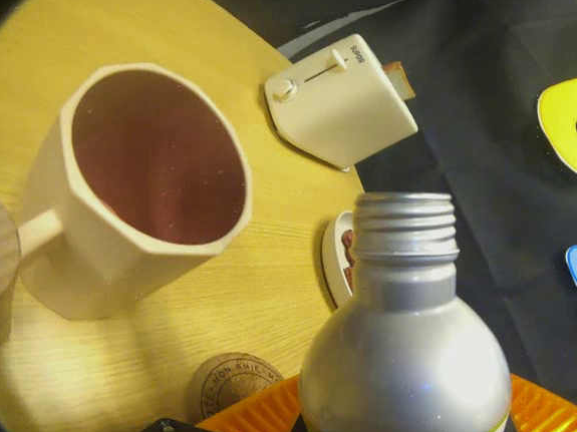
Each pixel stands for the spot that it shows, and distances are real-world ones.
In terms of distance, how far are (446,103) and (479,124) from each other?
96 millimetres

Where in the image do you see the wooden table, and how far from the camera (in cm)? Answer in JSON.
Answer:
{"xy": [152, 349], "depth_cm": 14.2}

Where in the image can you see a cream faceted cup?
(136, 183)

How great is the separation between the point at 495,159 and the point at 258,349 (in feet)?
2.025

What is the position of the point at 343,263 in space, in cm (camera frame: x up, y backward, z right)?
(-5.0, -29.9, 5.0)

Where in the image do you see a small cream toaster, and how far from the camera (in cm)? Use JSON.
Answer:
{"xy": [341, 101], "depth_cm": 38.0}

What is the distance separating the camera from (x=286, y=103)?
16.07 inches

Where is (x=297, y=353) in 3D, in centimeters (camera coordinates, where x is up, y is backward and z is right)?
(-11.0, -21.7, 0.1)

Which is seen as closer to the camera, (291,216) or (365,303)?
(365,303)

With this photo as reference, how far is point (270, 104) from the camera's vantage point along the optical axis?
42.4 centimetres

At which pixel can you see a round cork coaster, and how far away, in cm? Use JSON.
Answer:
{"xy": [232, 383], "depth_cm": 16.0}

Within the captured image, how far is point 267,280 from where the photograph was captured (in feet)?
0.813

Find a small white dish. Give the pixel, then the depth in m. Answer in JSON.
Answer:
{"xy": [338, 257], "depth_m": 0.296}

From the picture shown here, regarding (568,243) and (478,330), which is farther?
(568,243)

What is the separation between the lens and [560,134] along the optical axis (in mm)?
493

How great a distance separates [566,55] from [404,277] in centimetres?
87.6

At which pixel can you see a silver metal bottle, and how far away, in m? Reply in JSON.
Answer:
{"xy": [405, 370], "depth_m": 0.067}

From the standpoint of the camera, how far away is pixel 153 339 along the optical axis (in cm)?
14.6

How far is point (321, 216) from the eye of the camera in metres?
0.399

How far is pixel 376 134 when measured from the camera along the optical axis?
18.39 inches

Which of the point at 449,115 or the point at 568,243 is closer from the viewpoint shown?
the point at 568,243

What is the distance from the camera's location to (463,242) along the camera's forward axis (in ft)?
1.899

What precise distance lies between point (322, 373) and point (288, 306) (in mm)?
167
